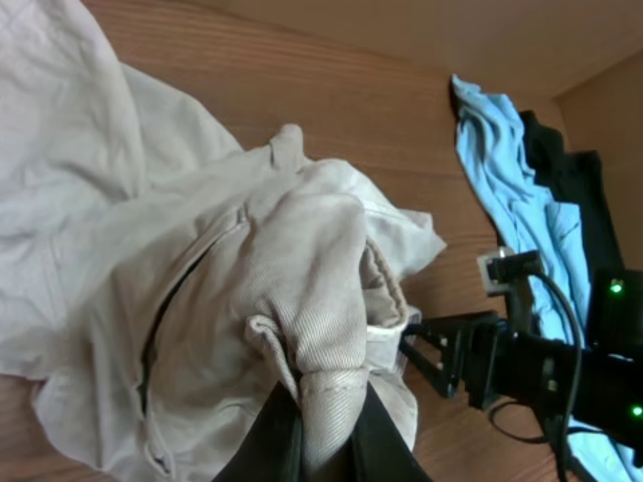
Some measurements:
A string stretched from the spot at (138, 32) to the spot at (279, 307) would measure 40.0 centimeters.
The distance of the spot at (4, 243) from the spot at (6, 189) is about 3.7 centimeters.
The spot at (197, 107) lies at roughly 38.5 centimeters from the camera.
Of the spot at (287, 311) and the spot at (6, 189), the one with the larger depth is the spot at (6, 189).
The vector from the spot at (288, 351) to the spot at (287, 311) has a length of 0.8 centimeters.
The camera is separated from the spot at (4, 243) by 29.0 centimeters.
